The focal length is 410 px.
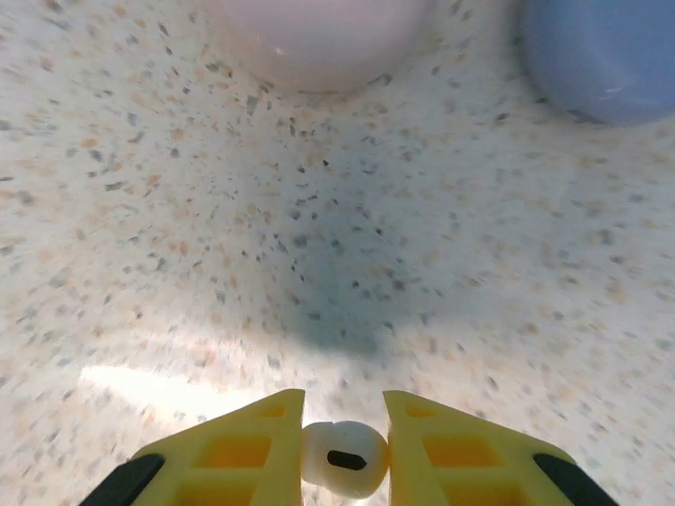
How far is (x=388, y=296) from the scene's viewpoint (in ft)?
0.371

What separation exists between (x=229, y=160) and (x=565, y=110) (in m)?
0.082

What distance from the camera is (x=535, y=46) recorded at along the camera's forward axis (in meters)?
0.092

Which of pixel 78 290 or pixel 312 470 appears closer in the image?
pixel 312 470

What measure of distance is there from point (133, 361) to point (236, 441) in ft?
0.188

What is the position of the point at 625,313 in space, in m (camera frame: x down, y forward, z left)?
(0.016, 0.118, -0.083)

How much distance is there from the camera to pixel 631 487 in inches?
5.21

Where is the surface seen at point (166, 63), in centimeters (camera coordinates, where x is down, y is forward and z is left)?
(-4.6, 9.7, 4.1)

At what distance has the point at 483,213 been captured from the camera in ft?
0.359

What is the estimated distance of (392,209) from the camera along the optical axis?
0.108 metres

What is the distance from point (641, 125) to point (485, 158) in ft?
0.139

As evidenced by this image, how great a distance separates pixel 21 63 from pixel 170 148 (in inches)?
1.48

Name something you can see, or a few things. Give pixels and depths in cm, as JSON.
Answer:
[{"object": "held earbud", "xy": [345, 460], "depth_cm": 8.4}]

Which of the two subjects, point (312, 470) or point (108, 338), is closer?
point (312, 470)

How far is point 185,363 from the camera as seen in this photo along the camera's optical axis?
0.114 meters

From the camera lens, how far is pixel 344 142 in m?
0.103

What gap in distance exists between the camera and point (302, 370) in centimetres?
11.6
